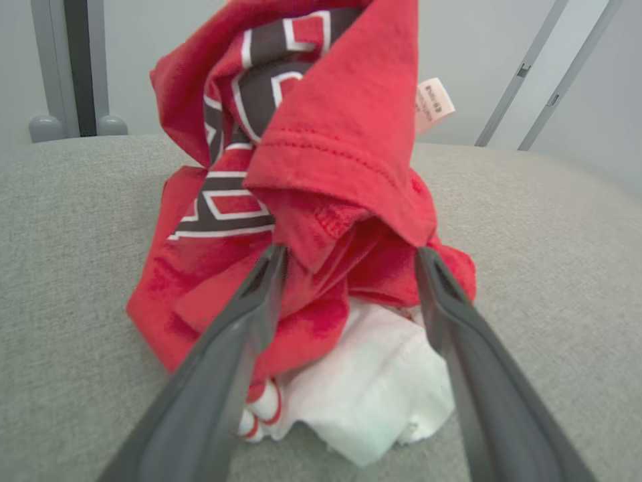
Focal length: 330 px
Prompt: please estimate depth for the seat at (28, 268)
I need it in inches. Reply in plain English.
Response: From the viewpoint of this photo, the seat at (28, 268) is 6.3 in away.

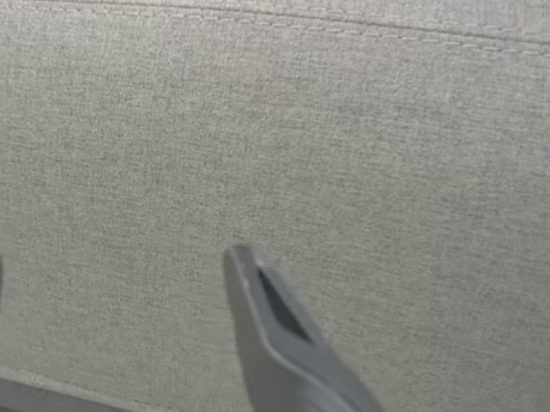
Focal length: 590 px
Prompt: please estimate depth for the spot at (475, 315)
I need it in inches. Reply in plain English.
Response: From the viewpoint of this photo, the spot at (475, 315) is 10.2 in away.

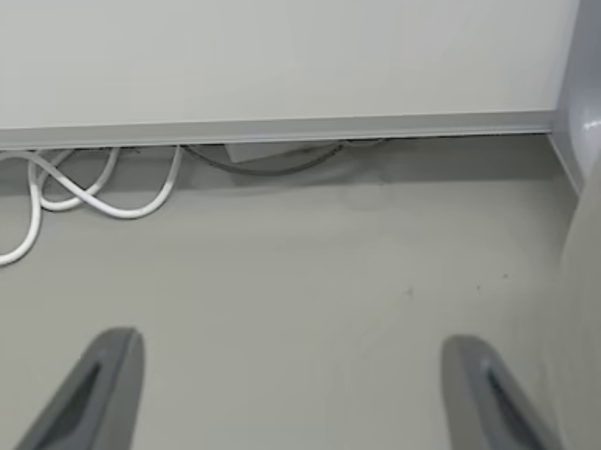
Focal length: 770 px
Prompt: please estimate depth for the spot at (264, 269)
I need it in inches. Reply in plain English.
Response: From the viewpoint of this photo, the spot at (264, 269) is 23.7 in away.

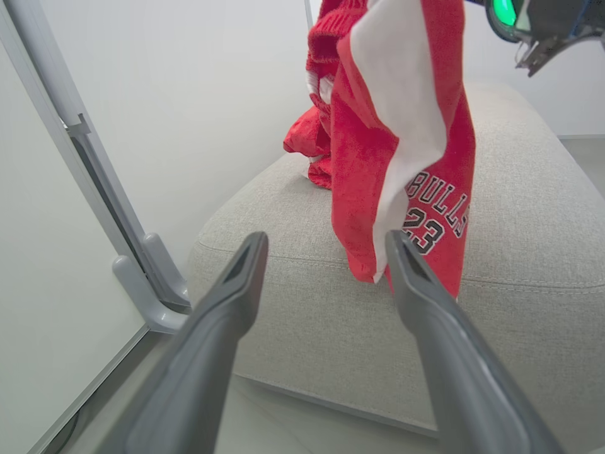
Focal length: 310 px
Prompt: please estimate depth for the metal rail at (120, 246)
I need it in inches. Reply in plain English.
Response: From the viewpoint of this photo, the metal rail at (120, 246) is 25.1 in away.

